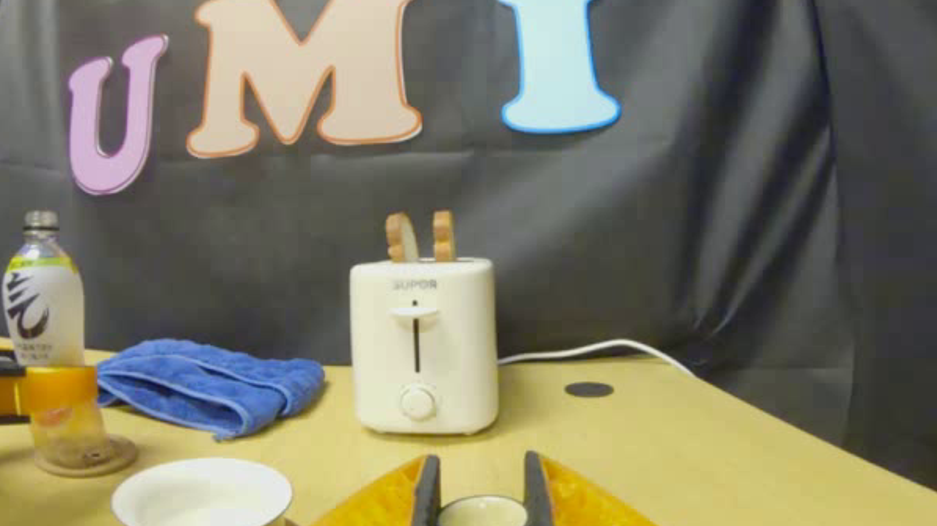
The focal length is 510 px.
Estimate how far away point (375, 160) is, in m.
0.753
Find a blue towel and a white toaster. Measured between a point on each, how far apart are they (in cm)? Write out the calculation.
Blue towel: pixel (190, 383), depth ≈ 43.2 cm
White toaster: pixel (419, 302), depth ≈ 43.5 cm
Offset across the image ≈ 25.9 cm
Depth offset = 43.5 − 43.2 = 0.3 cm
Distance = √(offset across the image² + depth offset²) = √(25.9² + 0.3²) = 25.9 cm
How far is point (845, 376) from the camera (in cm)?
63.0
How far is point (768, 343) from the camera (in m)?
0.694
